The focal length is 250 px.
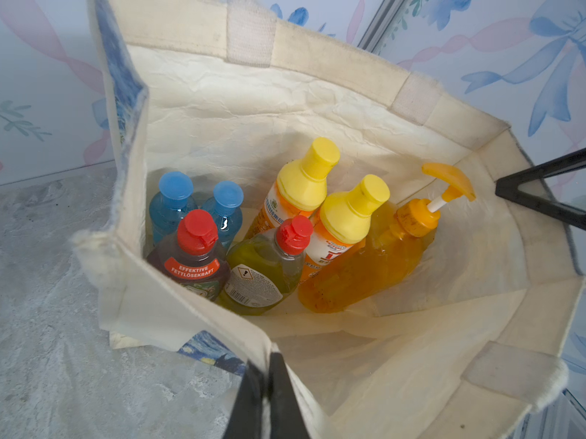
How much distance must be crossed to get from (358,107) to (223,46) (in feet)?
0.424

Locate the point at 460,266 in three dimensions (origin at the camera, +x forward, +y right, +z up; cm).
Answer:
(28.0, 17.4, -4.7)

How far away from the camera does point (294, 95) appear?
21.9 centimetres

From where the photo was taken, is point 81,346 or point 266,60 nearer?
point 266,60

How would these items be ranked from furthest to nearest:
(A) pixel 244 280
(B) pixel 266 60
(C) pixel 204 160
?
1. (A) pixel 244 280
2. (C) pixel 204 160
3. (B) pixel 266 60

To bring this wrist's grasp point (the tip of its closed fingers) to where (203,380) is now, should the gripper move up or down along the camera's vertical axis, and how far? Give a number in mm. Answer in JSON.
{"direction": "down", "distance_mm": 137}

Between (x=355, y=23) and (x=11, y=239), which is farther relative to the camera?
(x=355, y=23)

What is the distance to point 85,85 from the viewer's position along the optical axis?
0.975 ft

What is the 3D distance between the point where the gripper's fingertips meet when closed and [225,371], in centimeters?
26.5

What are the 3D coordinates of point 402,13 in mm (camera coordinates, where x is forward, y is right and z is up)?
(566, 231, 416)

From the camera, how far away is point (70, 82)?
28.4cm

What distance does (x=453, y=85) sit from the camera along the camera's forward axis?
1.798 ft

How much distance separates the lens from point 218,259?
216 millimetres

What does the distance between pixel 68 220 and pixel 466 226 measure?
19.38 inches

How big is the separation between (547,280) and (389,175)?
155 millimetres

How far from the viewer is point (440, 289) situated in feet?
0.953

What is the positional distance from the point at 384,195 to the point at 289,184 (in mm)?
87

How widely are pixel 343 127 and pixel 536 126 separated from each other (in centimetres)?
44.8

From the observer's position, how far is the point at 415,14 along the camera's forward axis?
0.553m

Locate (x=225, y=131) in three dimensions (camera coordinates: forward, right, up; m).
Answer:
(0.228, -0.065, 0.078)

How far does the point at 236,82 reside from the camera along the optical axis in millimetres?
190

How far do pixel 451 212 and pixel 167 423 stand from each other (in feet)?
1.270

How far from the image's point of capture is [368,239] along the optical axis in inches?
11.29

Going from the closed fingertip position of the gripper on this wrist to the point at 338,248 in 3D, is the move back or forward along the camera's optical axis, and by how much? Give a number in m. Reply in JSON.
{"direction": "forward", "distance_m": 0.166}

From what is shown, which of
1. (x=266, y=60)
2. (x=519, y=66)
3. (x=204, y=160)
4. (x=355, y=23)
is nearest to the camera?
(x=266, y=60)

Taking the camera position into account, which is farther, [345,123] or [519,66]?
[519,66]

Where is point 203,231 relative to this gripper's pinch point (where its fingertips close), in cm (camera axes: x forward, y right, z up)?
(8.2, -5.6, 4.3)
